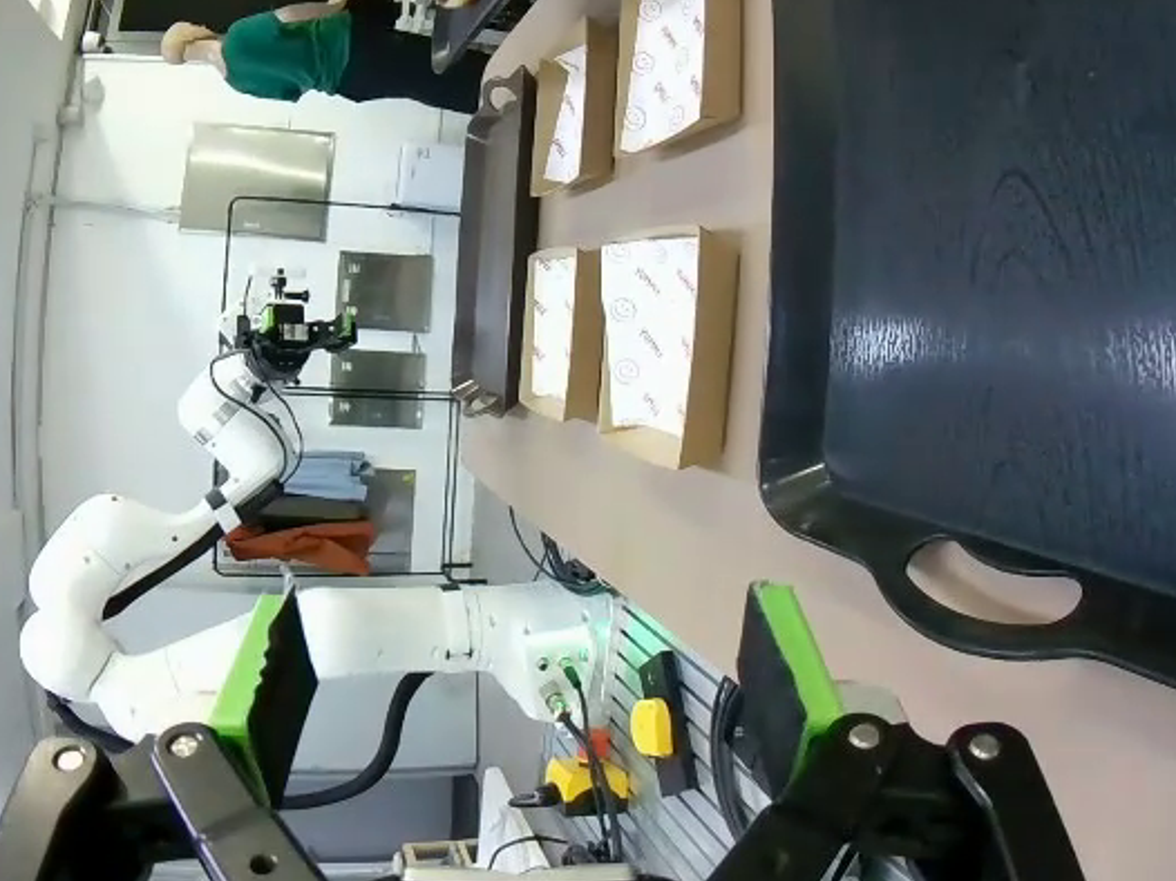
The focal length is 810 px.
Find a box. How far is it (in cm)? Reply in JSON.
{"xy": [694, 441], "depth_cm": 46.4}
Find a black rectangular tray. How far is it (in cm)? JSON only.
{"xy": [499, 340], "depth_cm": 90.8}
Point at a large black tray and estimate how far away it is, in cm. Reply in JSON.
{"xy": [991, 367], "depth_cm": 26.7}
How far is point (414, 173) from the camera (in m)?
4.273
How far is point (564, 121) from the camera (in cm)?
72.8
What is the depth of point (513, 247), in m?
0.846
